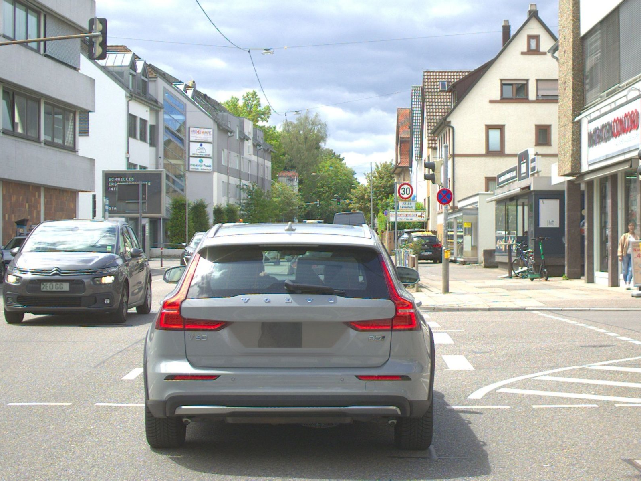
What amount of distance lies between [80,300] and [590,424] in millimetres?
11874

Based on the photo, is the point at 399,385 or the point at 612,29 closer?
the point at 399,385

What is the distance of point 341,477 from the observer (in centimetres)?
815

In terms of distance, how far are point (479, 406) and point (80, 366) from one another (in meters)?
4.87

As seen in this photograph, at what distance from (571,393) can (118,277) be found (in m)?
10.1

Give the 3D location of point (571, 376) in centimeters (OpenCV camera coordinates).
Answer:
(245, 132, 1338)

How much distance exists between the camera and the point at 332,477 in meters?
8.18

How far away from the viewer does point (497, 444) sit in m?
9.42

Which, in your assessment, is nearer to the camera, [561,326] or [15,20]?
[561,326]

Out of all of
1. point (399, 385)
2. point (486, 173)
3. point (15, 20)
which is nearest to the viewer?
point (399, 385)

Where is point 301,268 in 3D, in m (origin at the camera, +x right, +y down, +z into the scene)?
(-0.13, 0.18, 8.80)

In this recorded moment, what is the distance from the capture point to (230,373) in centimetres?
788

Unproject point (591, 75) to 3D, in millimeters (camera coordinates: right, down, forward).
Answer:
(7032, -4261, 35554)

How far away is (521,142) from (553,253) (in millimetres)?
33038

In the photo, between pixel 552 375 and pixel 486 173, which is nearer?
pixel 552 375

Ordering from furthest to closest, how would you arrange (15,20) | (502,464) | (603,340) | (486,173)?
(486,173) > (15,20) > (603,340) > (502,464)

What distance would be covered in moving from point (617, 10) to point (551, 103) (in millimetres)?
43551

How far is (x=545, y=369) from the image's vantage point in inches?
550

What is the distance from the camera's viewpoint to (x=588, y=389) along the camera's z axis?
12.4m

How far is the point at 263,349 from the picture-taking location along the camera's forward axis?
7.95m

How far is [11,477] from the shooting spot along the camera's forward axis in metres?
8.12

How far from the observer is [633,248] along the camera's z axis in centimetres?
3101

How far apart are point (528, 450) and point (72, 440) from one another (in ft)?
10.2
